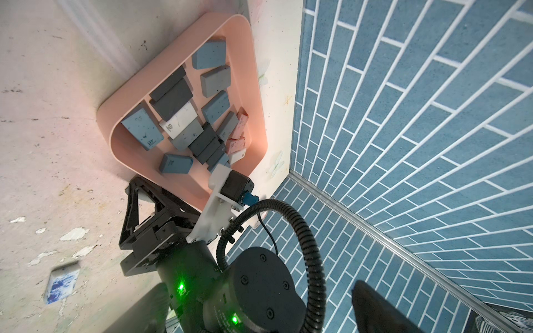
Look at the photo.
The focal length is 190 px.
Question: What move in the gripper's own frame would carry the fingertips to the white eraser near (x=184, y=117)? Give it in mm. Return JSON. Use signs: + is right and down and forward.
Answer: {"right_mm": -96, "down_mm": -46, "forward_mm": 180}

Question: How big is the gap between the gripper tips and the grey eraser near (x=215, y=80)? Give it in mm. Return JSON.
Answer: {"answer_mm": 233}

